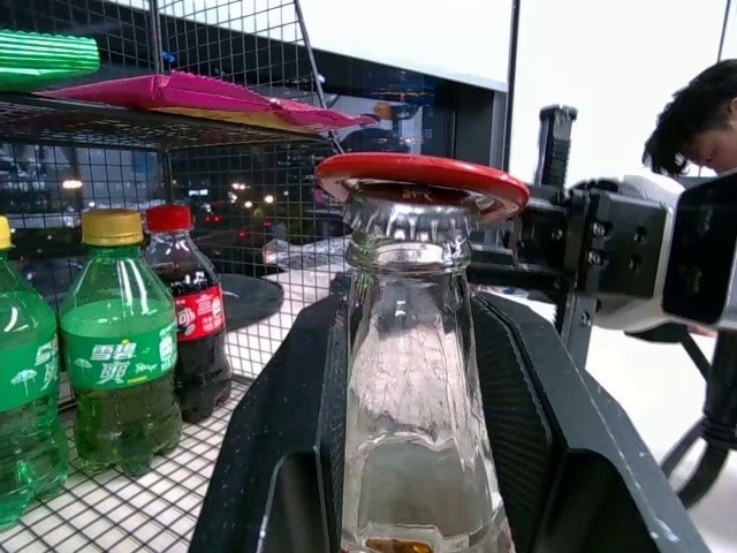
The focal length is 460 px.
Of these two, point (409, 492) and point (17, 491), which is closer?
point (409, 492)

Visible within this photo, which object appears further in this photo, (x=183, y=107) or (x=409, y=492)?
(x=183, y=107)

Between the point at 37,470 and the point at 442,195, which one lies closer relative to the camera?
the point at 442,195

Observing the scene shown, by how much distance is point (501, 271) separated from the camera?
0.539 feet

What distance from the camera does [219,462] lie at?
58 millimetres

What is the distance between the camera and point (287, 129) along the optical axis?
0.902 feet

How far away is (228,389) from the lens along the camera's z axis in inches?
13.97

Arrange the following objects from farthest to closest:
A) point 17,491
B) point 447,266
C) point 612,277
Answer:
point 17,491 > point 612,277 > point 447,266

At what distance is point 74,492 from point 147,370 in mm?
83

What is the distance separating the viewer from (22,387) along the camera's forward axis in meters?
0.222

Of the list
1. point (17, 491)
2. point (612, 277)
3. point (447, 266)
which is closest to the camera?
point (447, 266)

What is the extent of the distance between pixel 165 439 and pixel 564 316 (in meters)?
0.249

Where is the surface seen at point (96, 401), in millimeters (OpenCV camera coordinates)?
(-156, 71, 257)

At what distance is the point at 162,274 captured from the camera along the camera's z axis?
30.5 centimetres

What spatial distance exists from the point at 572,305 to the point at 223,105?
0.550 feet

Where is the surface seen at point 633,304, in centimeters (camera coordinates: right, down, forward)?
(9.9, 1.1, 17.1)

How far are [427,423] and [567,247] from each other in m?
0.106

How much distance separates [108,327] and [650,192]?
26.6 centimetres

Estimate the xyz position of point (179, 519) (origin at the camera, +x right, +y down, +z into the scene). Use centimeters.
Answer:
(-10.3, 13.1, 24.3)

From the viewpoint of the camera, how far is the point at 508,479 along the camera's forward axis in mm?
74

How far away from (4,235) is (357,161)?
22.6 cm

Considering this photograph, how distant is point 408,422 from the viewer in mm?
91

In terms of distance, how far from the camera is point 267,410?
6.2cm
